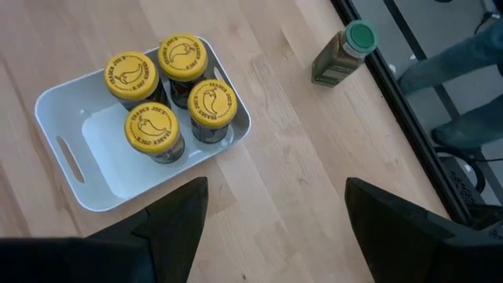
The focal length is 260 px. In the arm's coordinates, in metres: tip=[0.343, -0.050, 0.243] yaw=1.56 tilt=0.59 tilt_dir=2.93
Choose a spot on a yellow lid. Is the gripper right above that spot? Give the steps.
Yellow lid: pixel (182, 55)
Going straight down, the gripper lands at: (236, 195)
Gap right in the picture ≈ -0.065 m
Gap up in the picture ≈ 0.136 m
Picture right, in the arm's axes = (cos(yaw), sin(yaw)) = (cos(1.56), sin(1.56)) = (0.011, 1.000)
Picture up, in the arm's axes = (-sin(yaw), cos(yaw)) = (-1.000, 0.011)
Move = gap right · picture right + gap up · picture up = -0.065 · (0.011, 1.000) + 0.136 · (-1.000, 0.011) = (-0.137, -0.064) m
New position = tip + move = (0.343, -0.050) + (-0.137, -0.064) = (0.206, -0.114) m
Distance to move = √((-0.137)² + (-0.064)²) = 0.151 m
Lined up (within 0.02 m)? 0.151 ≥ 0.02, so no
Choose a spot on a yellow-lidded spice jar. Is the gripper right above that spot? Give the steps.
Yellow-lidded spice jar: pixel (154, 137)
Going straight down, the gripper lands at: (236, 195)
Gap right in the picture ≈ -0.087 m
Gap up in the picture ≈ 0.050 m
Picture right, in the arm's axes = (cos(yaw), sin(yaw)) = (cos(1.56), sin(1.56)) = (0.011, 1.000)
Picture up, in the arm's axes = (-sin(yaw), cos(yaw)) = (-1.000, 0.011)
Move = gap right · picture right + gap up · picture up = -0.087 · (0.011, 1.000) + 0.050 · (-1.000, 0.011) = (-0.051, -0.086) m
New position = tip + move = (0.343, -0.050) + (-0.051, -0.086) = (0.292, -0.136) m
Distance to move = √((-0.051)² + (-0.086)²) = 0.100 m
Lined up (within 0.02 m)? 0.100 ≥ 0.02, so no
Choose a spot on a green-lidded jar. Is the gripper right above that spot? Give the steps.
Green-lidded jar: pixel (339, 59)
Going straight down, the gripper lands at: (236, 195)
Gap right in the picture ≈ 0.127 m
Gap up in the picture ≈ 0.173 m
Picture right, in the arm's axes = (cos(yaw), sin(yaw)) = (cos(1.56), sin(1.56)) = (0.011, 1.000)
Picture up, in the arm's axes = (-sin(yaw), cos(yaw)) = (-1.000, 0.011)
Move = gap right · picture right + gap up · picture up = 0.127 · (0.011, 1.000) + 0.173 · (-1.000, 0.011) = (-0.172, 0.129) m
New position = tip + move = (0.343, -0.050) + (-0.172, 0.129) = (0.171, 0.079) m
Distance to move = √((-0.172)² + 0.129²) = 0.215 m
Lined up (within 0.02 m)? 0.215 ≥ 0.02, so no
